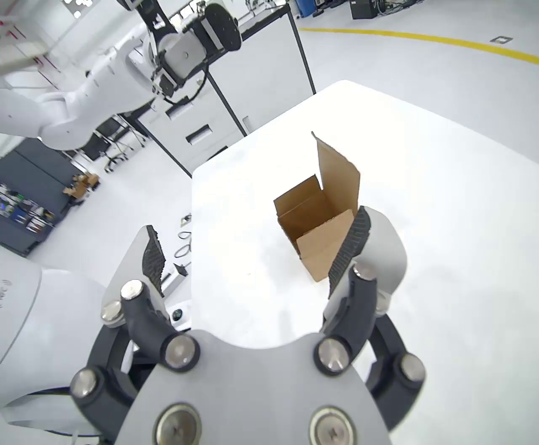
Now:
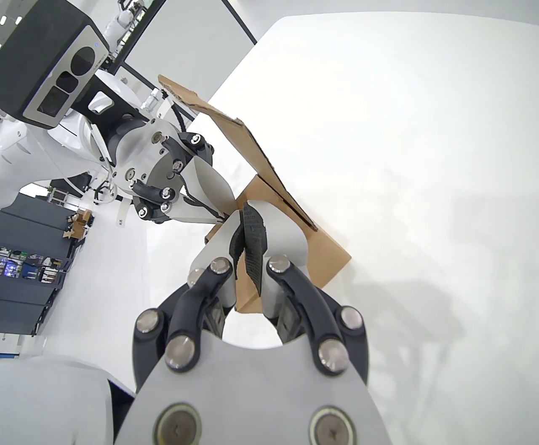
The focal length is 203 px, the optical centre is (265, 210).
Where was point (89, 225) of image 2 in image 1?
[93, 189]
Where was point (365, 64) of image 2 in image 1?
[397, 141]
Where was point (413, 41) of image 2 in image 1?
[432, 138]
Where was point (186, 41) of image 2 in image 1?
[260, 69]
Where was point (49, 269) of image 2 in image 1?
[38, 218]
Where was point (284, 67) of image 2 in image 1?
[338, 121]
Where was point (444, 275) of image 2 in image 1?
[415, 275]
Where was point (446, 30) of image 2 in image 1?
[454, 137]
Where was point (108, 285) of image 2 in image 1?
[96, 251]
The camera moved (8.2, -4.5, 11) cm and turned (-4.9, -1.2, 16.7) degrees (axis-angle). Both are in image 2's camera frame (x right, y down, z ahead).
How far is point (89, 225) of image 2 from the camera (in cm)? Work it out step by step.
Match in image 1: (93, 189)
Lens distortion: too large to triangulate
Estimated depth ≈ 377.6 cm
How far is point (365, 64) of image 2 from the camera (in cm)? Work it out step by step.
Match in image 1: (397, 141)
Lens distortion: too large to triangulate
Estimated depth ≈ 25.9 cm
